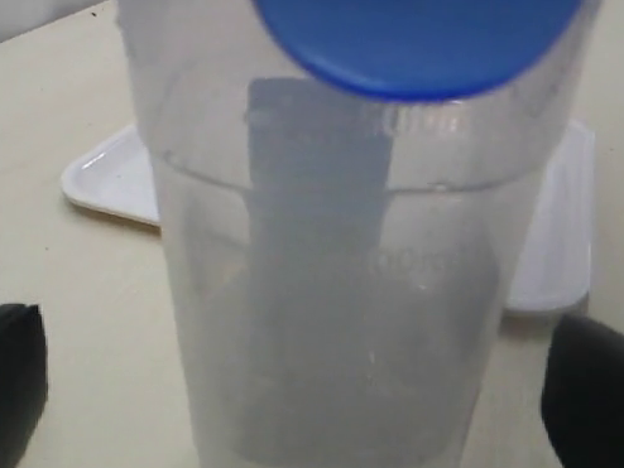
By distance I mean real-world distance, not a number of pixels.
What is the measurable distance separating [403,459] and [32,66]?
1.412 ft

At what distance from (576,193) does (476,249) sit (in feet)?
0.259

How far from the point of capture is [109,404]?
21.5cm

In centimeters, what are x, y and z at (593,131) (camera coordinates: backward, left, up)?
(-38.7, -17.3, 6.3)

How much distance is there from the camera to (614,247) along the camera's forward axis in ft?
0.947

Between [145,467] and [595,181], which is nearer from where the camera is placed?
[145,467]

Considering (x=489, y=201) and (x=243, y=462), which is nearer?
(x=243, y=462)

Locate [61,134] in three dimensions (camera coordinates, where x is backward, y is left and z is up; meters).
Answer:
(-0.387, 0.157, 0.062)

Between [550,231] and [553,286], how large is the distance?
42 millimetres

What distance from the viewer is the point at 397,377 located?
222 millimetres

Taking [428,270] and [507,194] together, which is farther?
[507,194]

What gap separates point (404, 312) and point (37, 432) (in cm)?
13.7

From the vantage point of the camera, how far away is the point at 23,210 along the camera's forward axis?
31.6cm

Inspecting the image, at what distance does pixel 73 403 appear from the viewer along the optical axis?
0.216 metres

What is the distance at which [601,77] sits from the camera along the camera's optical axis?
1.507 ft

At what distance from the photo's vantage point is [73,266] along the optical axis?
27.7 centimetres

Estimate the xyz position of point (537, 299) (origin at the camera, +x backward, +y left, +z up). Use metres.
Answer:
(-0.255, -0.091, -0.026)

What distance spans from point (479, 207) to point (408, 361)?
0.110 meters

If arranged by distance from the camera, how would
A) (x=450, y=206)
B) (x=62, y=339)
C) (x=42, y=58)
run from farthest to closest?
(x=42, y=58) > (x=450, y=206) > (x=62, y=339)

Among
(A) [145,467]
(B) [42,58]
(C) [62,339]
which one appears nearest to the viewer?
(A) [145,467]

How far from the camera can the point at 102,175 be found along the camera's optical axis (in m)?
0.337

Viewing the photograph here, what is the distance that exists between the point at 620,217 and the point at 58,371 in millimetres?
263

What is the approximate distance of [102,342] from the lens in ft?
0.785
